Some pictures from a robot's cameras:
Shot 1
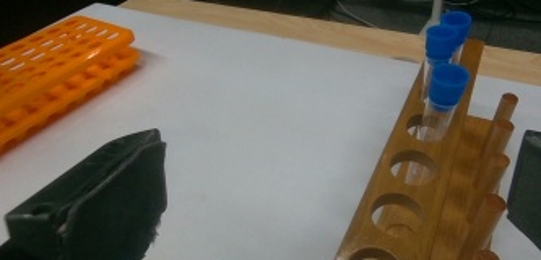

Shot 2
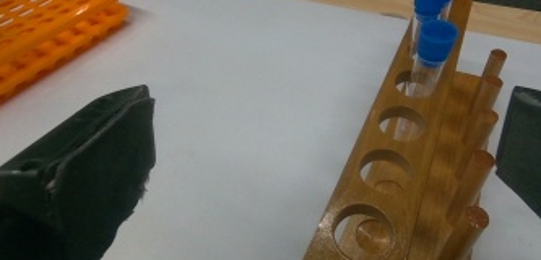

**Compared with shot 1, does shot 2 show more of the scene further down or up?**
Down

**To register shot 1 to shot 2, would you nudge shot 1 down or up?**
Up

